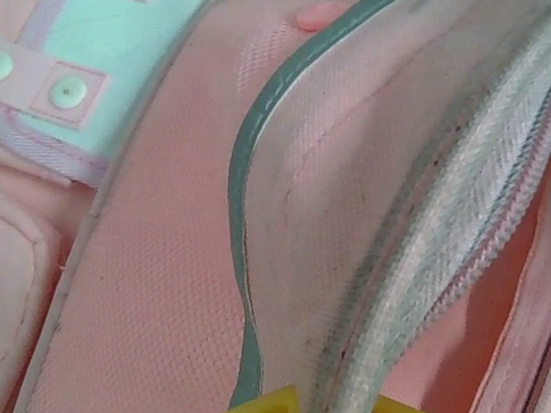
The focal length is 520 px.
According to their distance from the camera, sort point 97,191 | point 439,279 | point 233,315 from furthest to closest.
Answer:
point 97,191
point 233,315
point 439,279

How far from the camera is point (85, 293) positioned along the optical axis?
0.612ft

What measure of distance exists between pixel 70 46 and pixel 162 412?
0.148m

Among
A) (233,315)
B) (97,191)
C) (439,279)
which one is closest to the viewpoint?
(439,279)

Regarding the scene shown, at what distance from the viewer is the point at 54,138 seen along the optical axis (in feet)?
0.689

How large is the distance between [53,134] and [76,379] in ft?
0.308

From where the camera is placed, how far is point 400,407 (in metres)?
0.079

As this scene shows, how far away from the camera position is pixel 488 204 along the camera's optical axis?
0.077 m

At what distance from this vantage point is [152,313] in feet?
0.572

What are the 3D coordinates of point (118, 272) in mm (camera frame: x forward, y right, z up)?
(184, -54, -23)

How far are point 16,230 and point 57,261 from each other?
0.018 m

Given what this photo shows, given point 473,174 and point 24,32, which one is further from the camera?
point 24,32

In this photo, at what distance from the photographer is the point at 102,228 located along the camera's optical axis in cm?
19.3

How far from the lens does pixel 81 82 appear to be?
21.5cm

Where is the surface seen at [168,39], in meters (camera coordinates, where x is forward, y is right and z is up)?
(0.219, -0.043, 0.068)

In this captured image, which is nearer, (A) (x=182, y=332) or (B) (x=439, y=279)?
(B) (x=439, y=279)

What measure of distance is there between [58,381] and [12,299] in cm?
3.8

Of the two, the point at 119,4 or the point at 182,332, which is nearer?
the point at 182,332

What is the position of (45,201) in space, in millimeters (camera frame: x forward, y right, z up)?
(213, -90, 2)

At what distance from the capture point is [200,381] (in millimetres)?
163

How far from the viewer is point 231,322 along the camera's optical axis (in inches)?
6.51

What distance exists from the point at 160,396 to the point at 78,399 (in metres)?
0.030

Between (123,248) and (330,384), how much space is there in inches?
5.26
